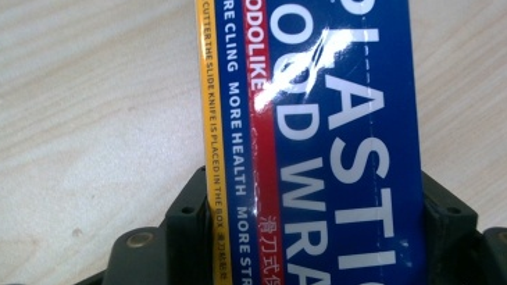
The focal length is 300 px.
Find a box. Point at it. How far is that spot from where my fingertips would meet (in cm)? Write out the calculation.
Where the fingertips would meet: at (302, 184), depth ≈ 11.4 cm
Box: at (307, 89), depth ≈ 7.7 cm
Forward = object depth - fingertip depth = 7.7 - 11.4 = -3.7 cm
Right of the fingertips ≈ -0.2 cm
Down from the fingertips ≈ -2.6 cm
Straight-line distance = sqrt(forward^2 + right^2 + down^2) = sqrt((-3.7)^2 + (-0.2)^2 + (-2.6)^2) = 4.5 cm
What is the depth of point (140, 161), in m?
0.116
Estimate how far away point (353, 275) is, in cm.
7.7
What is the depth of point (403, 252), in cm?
7.7
